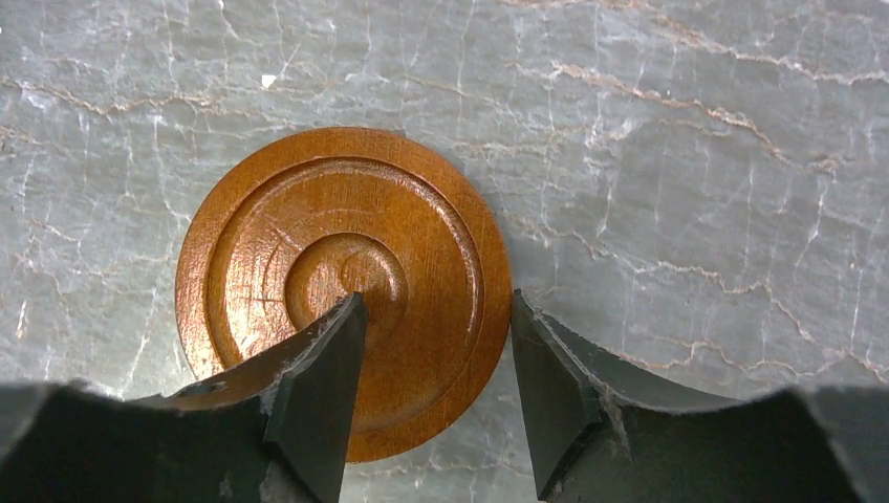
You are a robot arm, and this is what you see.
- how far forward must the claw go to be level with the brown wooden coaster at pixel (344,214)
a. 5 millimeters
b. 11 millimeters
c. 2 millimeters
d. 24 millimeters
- d
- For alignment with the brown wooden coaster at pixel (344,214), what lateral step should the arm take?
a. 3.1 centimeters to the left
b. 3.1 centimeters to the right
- a
